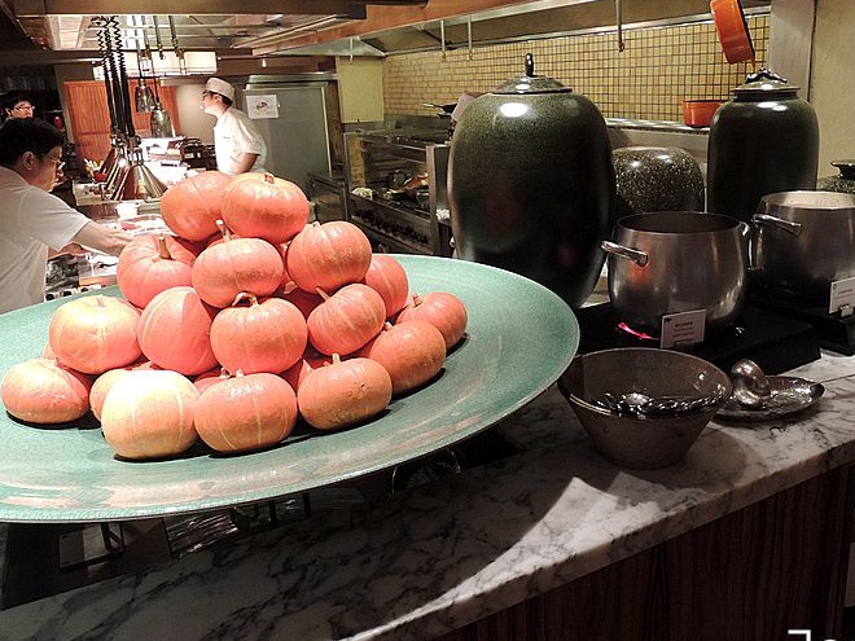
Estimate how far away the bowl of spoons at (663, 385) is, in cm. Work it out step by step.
Endpoints: (559, 390), (731, 390)
Physical size ≈ 23.8 cm
Apparent size = 731 - 559 = 172 px
Focal length ≈ 740 px
Distance from the camera = focal length * physical size / apparent size = 740 * 23.8 / 172 = 102.4 cm
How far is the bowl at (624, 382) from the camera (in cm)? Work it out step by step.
Endpoints: (558, 388), (732, 388)
Physical size ≈ 24.1 cm
Apparent size = 732 - 558 = 174 px
Distance from the camera = focal length * physical size / apparent size = 740 * 24.1 / 174 = 102.5 cm
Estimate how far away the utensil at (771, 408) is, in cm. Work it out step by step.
Endpoints: (717, 411), (823, 393)
Physical size ≈ 16.7 cm
Apparent size = sqrt((823 - 717)^2 + (411 - 393)^2) = 108 px
Distance from the camera = focal length * physical size / apparent size = 740 * 16.7 / 108 = 114.4 cm
